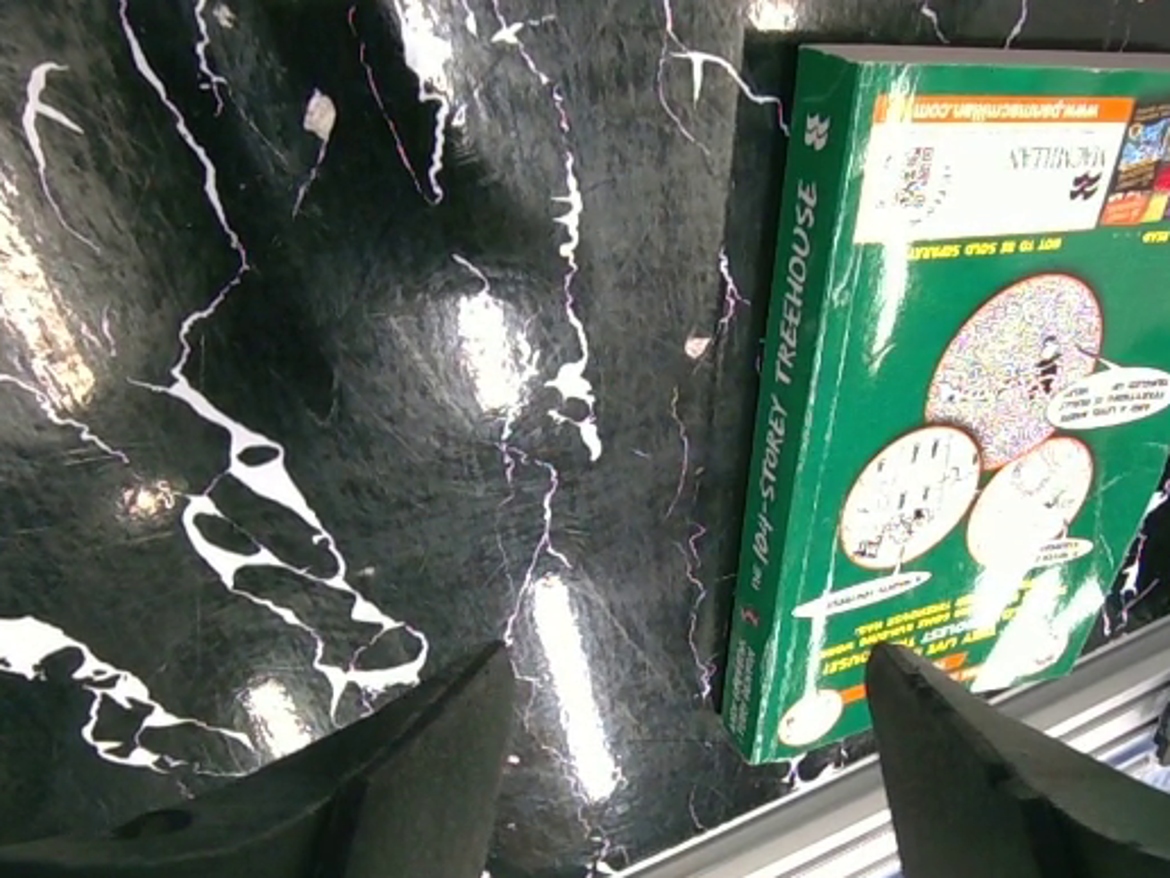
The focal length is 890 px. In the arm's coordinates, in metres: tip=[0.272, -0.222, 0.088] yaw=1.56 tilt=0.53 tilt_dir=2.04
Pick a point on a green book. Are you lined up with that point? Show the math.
Green book: at (1019, 230)
Where the gripper would land: (545, 447)
Error right in the picture ≈ 0.107 m
Error up in the picture ≈ 0.045 m
Picture right, in the arm's axes = (cos(yaw), sin(yaw)) = (cos(1.56), sin(1.56)) = (0.011, 1.000)
Picture up, in the arm's axes = (-sin(yaw), cos(yaw)) = (-1.000, 0.011)
Move = error right × picture right + error up × picture up = 0.107 × (0.011, 1.000) + 0.045 × (-1.000, 0.011) = (-0.044, 0.107) m
Target = tip + move = (0.272, -0.222) + (-0.044, 0.107) = (0.228, -0.115) m
Length of the move = √((-0.044)² + 0.107²) = 0.116 m
Lined up (within 0.02 m)? 0.116 ≥ 0.02, so no
